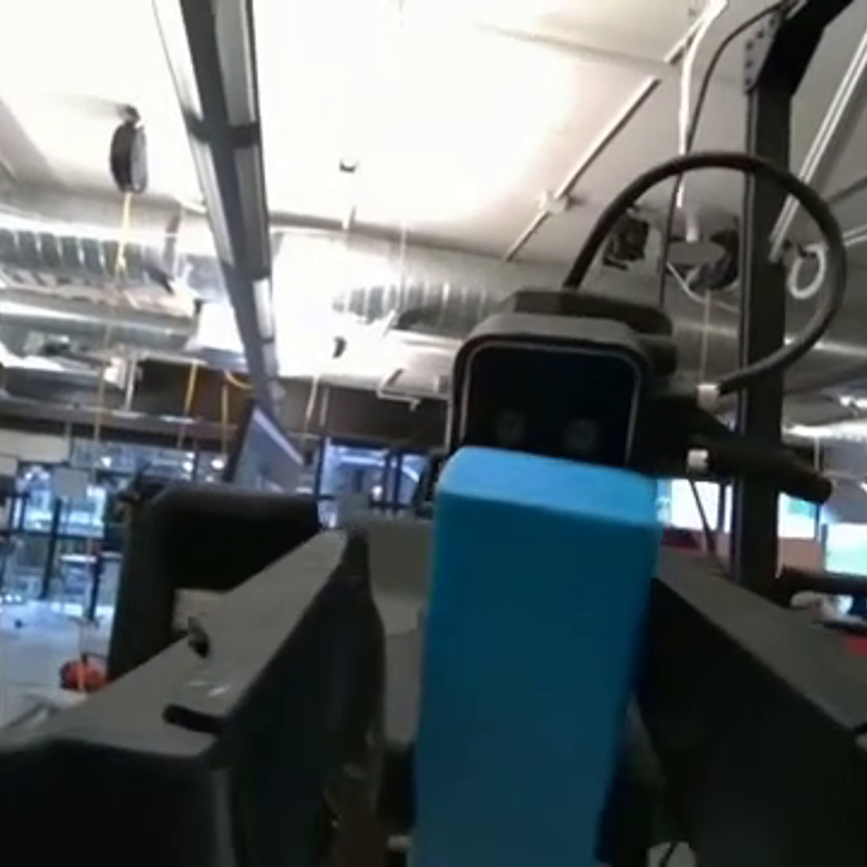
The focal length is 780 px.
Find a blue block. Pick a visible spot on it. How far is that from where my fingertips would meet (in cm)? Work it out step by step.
Where the fingertips would meet: at (497, 577), depth ≈ 11.0 cm
Blue block: at (545, 552), depth ≈ 8.8 cm
Forward = object depth - fingertip depth = 8.8 - 11.0 = -2.2 cm
Right of the fingertips ≈ 0.3 cm
Down from the fingertips ≈ -0.6 cm
Distance = sqrt(forward^2 + right^2 + down^2) = sqrt((-2.2)^2 + 0.3^2 + (-0.6)^2) = 2.3 cm
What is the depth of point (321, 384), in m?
5.357
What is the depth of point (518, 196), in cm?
390.0
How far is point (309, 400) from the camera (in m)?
5.334
